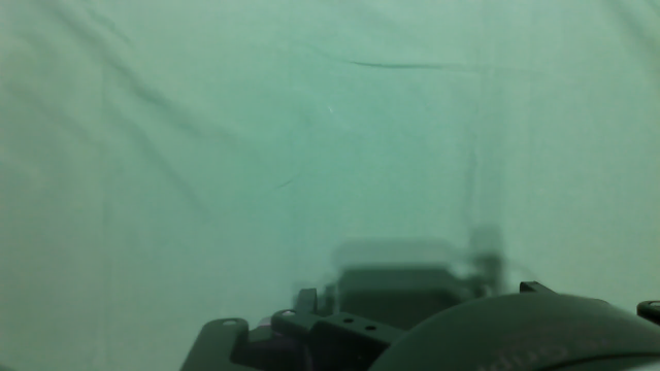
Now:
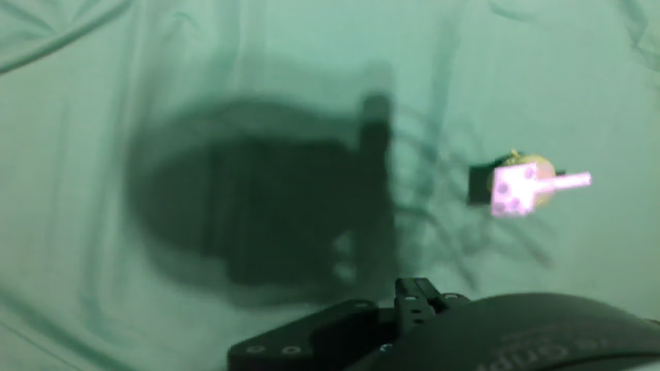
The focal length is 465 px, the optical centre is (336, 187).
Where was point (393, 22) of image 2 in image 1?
[417, 97]
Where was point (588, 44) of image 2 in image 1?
[618, 93]
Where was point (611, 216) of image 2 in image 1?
out of view
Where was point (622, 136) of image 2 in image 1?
out of view
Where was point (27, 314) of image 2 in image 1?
out of view
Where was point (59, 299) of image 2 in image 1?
out of view
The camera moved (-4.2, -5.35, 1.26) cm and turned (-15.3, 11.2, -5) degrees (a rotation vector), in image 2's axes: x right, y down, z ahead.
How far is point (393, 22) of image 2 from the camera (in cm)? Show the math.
In image 1: (417, 97)
Lens distortion: small
Corrected for the turn = (417, 97) rotated by (15.3, -11.2, 5) degrees = (342, -35)
Parallax in y = -35 − 22 = -57 px
Pixels from centre = -35 − 187 = -222 px
Depth = (focal length × move down − pixels from centre × move ahead) / parallax = (465 × (-5.35) − (-222) × 1.26) / (-57) = (-2487.75 − (-279.72)) / (-57) = -2208.03 / (-57) = 38.7 cm
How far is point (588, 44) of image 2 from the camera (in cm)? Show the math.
In image 1: (618, 93)
Lens distortion: small
Corrected for the turn = (618, 93) rotated by (15.3, -11.2, 5) degrees = (535, -9)
Parallax in x = 535 − 588 = -53 px
Pixels from centre = 535 − 336 = 199 px
Depth = (focal length × move right − pixels from centre × move ahead) / parallax = (465 × (-4.2) − 199 × 1.26) / (-53) = (-1953 − 250.74) / (-53) = -2203.74 / (-53) = 41.6 cm
